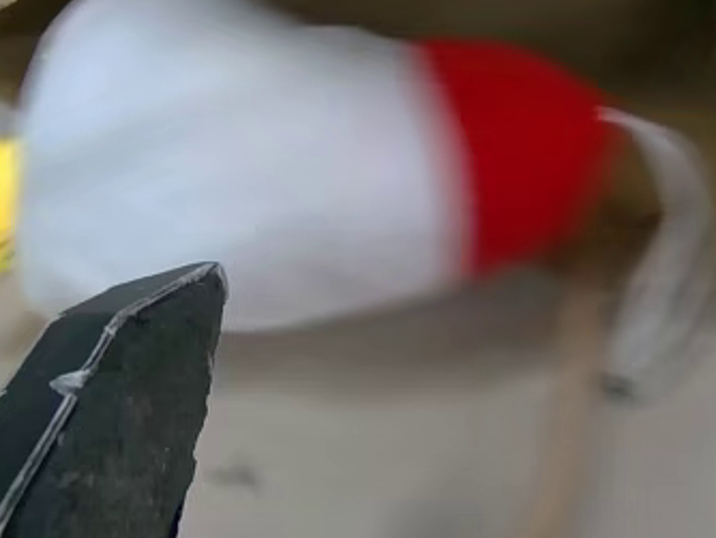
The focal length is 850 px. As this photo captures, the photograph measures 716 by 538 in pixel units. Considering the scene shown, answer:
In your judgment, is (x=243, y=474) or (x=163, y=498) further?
(x=243, y=474)

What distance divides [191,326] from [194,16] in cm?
7.5

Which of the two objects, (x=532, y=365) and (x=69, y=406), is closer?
(x=69, y=406)

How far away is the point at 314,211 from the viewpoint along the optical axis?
13.4 cm

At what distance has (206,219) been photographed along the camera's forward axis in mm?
135

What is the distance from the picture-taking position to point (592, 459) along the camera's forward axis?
0.501ft

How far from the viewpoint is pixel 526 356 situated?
0.165 m

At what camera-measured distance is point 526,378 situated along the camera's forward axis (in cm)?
16.3

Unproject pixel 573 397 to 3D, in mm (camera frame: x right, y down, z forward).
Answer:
(41, 24, 160)

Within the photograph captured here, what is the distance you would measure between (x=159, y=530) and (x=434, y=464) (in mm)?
79

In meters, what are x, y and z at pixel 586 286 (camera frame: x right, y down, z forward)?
(0.047, 0.004, 0.171)

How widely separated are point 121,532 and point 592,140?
10.0 cm

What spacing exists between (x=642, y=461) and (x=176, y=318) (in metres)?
0.097

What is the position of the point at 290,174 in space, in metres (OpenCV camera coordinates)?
(-0.010, -0.015, 0.135)

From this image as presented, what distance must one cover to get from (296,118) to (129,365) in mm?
67

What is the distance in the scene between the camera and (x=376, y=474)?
15.5 centimetres

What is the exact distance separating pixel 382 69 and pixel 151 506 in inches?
3.31

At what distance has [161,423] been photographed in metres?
0.086

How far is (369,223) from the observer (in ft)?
0.441

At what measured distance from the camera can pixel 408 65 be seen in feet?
0.466
